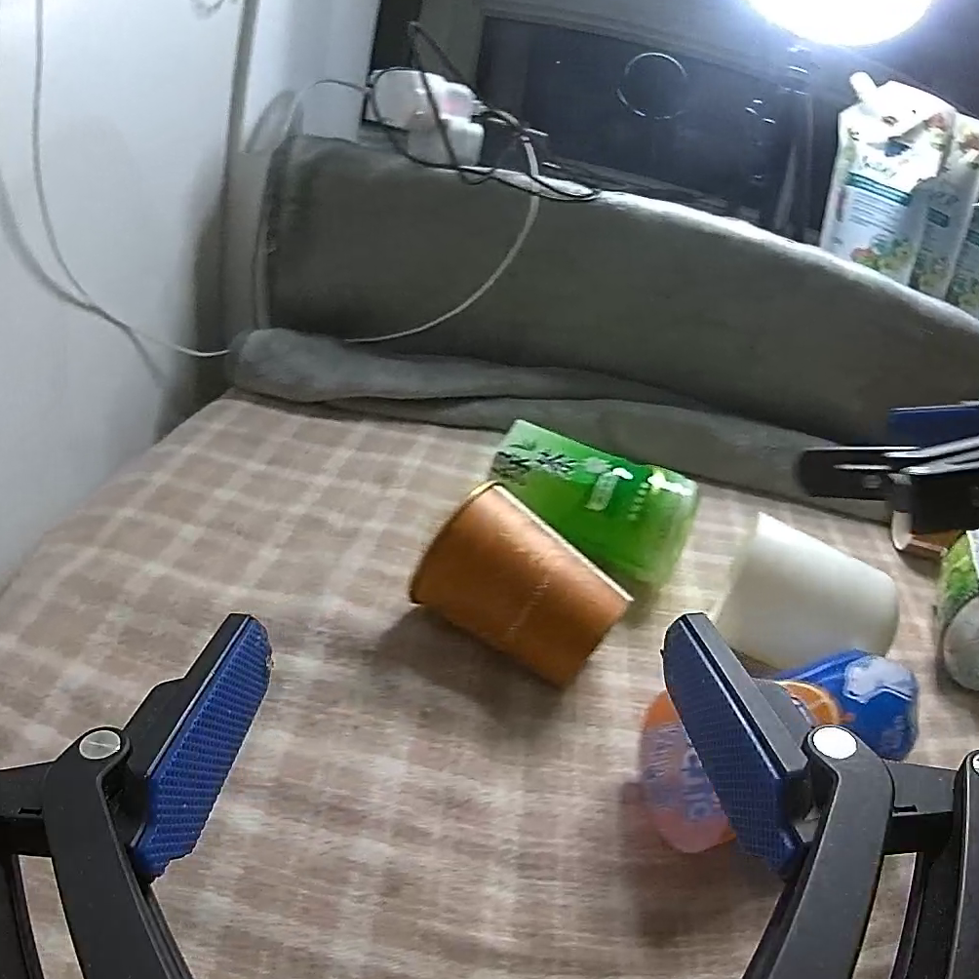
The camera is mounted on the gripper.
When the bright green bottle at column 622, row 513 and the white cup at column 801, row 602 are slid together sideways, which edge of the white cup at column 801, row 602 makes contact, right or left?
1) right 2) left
2
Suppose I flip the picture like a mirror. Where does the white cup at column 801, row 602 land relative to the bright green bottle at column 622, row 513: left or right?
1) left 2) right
1
